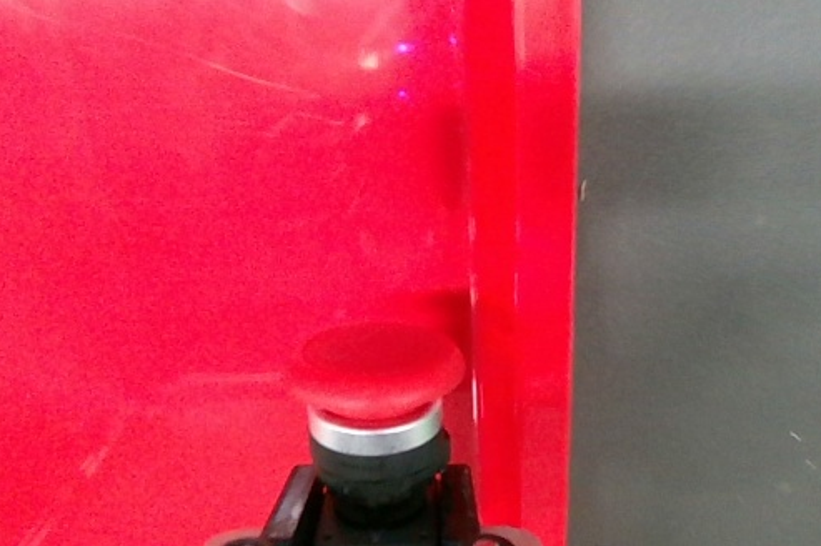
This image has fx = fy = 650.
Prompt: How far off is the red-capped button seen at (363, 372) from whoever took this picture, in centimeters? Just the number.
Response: 14.2

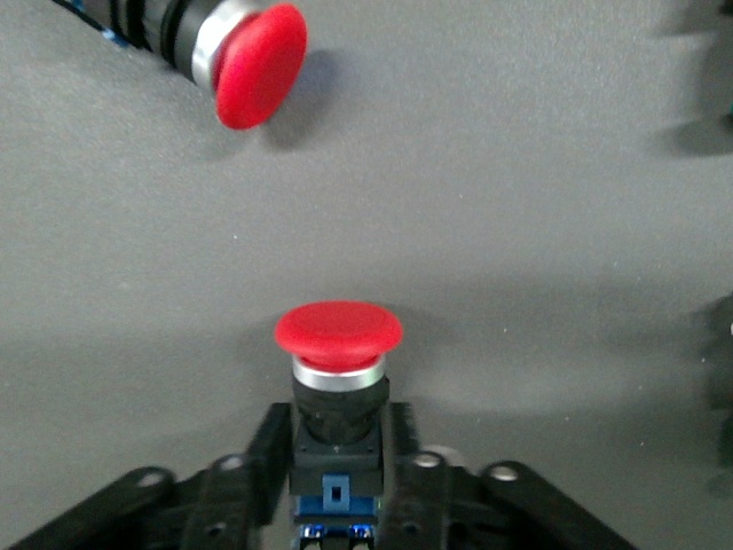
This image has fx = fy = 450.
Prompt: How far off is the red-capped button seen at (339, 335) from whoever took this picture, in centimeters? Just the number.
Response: 12.9

